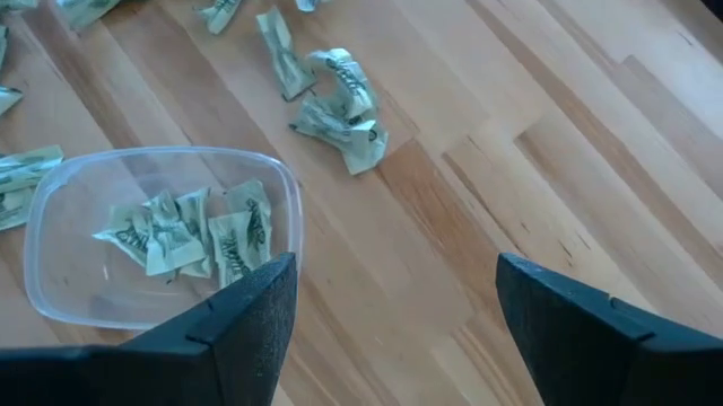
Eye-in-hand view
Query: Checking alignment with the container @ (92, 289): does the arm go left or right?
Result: Confirmed: left.
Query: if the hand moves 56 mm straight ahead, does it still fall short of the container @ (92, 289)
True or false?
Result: true
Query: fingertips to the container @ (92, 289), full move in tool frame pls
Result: Go 192 mm to the left, 81 mm down and 107 mm forward.
